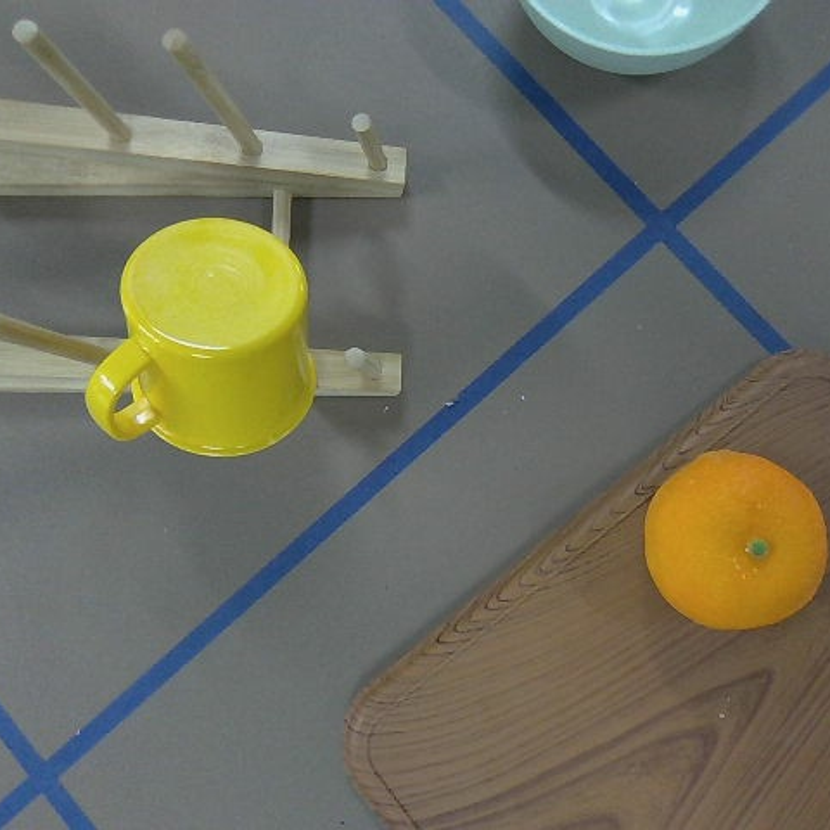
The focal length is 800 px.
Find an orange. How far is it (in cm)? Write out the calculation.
Pixel: (734, 528)
Endpoints: (645, 539), (825, 539)
Span in the image = 825 - 645 = 180 px
Actual span: about 7.0 cm
Depth = focal length * actual span / span in the image = 800 * 7.0 / 180 = 31.1 cm
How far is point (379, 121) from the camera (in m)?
0.407
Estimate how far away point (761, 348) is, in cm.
38.9
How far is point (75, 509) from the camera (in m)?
0.395
